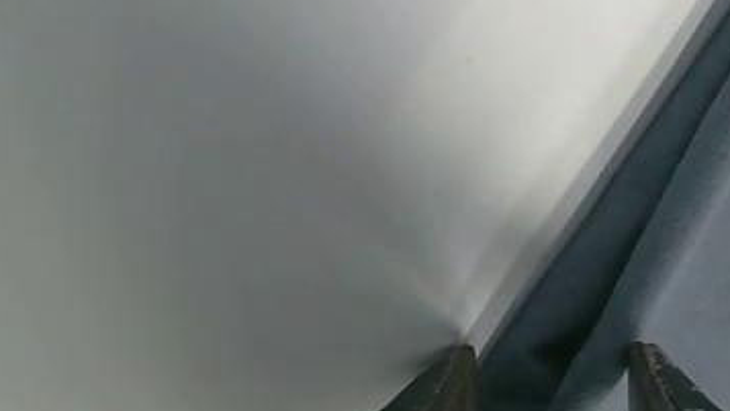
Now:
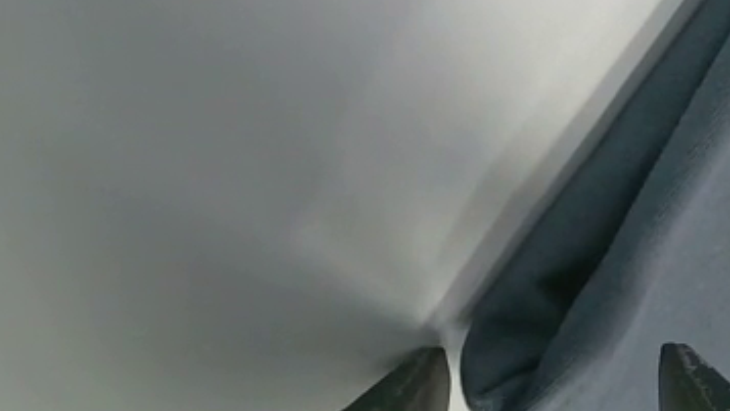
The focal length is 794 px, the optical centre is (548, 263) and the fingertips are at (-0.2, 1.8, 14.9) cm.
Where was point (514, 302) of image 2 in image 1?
[511, 368]
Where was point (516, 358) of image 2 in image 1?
out of view
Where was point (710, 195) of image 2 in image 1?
[693, 261]
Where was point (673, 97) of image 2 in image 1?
[657, 169]
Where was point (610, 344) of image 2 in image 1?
[604, 401]
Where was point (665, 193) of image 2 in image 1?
[651, 265]
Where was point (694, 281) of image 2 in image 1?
[682, 337]
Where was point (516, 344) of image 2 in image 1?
[515, 408]
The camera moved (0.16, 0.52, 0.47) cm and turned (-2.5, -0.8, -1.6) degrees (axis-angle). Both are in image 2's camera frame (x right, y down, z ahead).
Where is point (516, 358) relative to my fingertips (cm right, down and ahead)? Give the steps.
Match in image 1: out of view, so can't triangulate
Estimated depth ≈ 14.8 cm
Right of the camera = (x - centre x) × depth / focal length = (516 - 548) × 14.8 / 794 = -0.6 cm
Down from the camera = (y - centre y) × depth / focal length = (358 - 263) × 14.8 / 794 = 1.8 cm
Offset = (right, down, depth) - fingertips = (-0.6, 1.8, 14.8) - (-0.2, 1.8, 14.9) = (-0.4, 0.0, -0.1) cm
Between the fingers? yes
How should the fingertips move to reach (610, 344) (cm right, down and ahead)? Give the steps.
Match in image 1: (604, 401)
Lens distortion: small
With the camera's turn undone = (604, 401) rotated by (2.5, 0.8, 1.6) degrees = (611, 367)
Disparity in y = 367 - 344 = 23 px
Pixels from centre = 367 - 263 = 104 px
Depth = (focal length × move down - pixels from centre × move ahead) / disparity = (794 × 0.52 - 104 × 0.47) / 23 = (412.88 - 48.88) / 23 = 364 / 23 = 15.8 cm
Right of the camera = (x - centre x) × depth / focal length = (610 - 548) × 15.8 / 794 = 1.2 cm
Down from the camera = (y - centre y) × depth / focal length = (344 - 263) × 15.8 / 794 = 1.6 cm
Offset = (right, down, depth) - fingertips = (1.2, 1.6, 15.8) - (-0.2, 1.8, 14.9) = (1.4, -0.2, 0.9) cm
Between the fingers? maybe
